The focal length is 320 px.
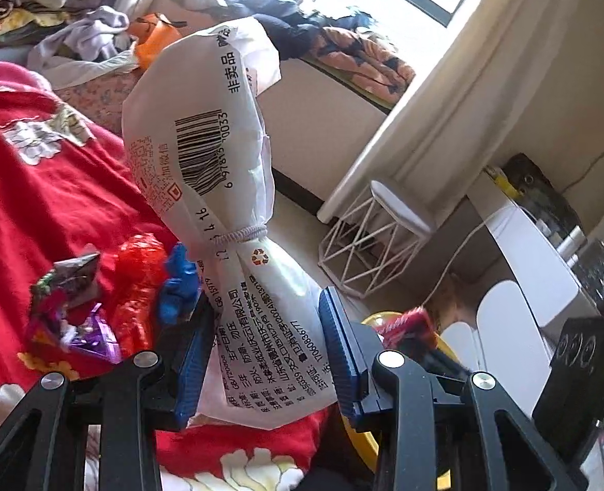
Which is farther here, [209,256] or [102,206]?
[102,206]

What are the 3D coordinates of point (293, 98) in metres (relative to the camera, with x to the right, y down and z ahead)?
(-0.027, -0.685, 1.385)

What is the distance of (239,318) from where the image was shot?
102 mm

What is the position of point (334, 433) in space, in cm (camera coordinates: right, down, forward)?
(4.1, 20.8, 30.8)

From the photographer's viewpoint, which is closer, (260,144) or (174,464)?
(260,144)

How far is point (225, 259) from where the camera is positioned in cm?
10.2

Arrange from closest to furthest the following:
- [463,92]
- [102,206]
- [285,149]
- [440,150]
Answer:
[102,206] < [463,92] < [440,150] < [285,149]

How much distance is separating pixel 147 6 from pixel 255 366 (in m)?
1.90

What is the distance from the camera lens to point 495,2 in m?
0.82

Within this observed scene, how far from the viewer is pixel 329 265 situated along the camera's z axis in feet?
4.57

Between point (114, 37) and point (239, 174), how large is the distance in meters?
1.45

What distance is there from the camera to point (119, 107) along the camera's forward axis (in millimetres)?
1119

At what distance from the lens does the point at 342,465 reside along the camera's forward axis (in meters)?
0.29

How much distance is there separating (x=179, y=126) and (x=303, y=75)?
1.43 m

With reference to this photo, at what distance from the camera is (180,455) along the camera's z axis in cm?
18.4

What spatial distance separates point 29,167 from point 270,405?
349 mm

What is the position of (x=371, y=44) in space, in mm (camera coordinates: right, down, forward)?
(340, -889, 1211)

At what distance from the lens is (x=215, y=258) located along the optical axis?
102mm

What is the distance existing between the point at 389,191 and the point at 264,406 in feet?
3.84

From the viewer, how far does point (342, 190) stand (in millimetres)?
1291

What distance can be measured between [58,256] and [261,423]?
9.52 inches

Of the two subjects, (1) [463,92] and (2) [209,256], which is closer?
(2) [209,256]

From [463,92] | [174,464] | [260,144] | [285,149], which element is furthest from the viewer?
[285,149]
